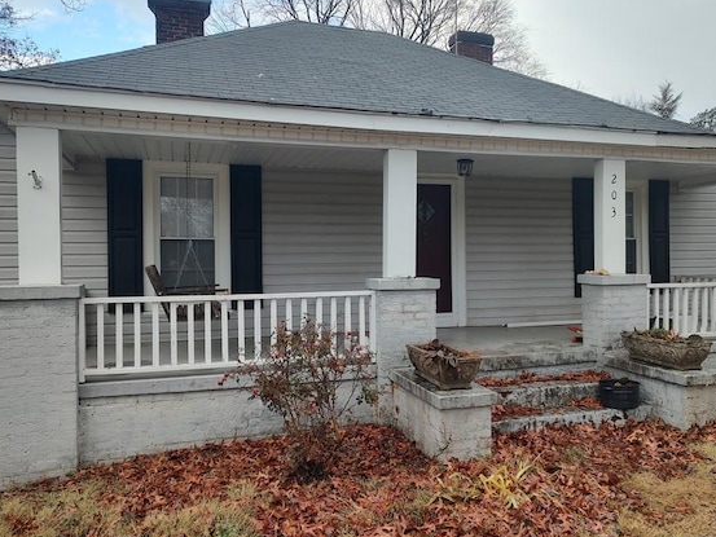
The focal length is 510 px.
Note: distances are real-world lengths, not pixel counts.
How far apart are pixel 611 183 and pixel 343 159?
3148 millimetres

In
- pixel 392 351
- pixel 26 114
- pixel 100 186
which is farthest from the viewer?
pixel 100 186

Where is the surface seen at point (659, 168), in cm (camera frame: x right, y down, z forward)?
(419, -138, 692)

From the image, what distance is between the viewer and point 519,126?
5.13 m

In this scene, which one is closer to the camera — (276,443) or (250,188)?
(276,443)

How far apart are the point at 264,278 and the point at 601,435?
14.1 feet

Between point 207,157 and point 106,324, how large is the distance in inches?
92.4

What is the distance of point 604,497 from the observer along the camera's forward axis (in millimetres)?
3467

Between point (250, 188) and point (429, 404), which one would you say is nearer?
point (429, 404)

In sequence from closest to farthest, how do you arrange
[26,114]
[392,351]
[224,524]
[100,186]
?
[224,524]
[26,114]
[392,351]
[100,186]

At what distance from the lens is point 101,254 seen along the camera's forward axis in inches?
244

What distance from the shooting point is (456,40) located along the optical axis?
9.84 metres

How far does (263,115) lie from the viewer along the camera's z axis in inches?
177

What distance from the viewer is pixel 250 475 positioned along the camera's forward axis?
13.0 feet

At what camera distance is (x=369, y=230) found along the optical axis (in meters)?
7.20

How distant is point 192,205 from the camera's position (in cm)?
651

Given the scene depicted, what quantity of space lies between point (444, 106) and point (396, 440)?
3601mm

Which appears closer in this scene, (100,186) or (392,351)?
(392,351)

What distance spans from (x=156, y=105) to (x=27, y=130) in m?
1.02

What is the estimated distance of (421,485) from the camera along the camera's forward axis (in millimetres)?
3684

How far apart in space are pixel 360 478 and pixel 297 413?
0.70m

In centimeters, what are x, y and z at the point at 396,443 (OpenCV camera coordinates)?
(35, 157, 456)

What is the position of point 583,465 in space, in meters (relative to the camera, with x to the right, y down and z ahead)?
(1.78, 1.56, 3.97)
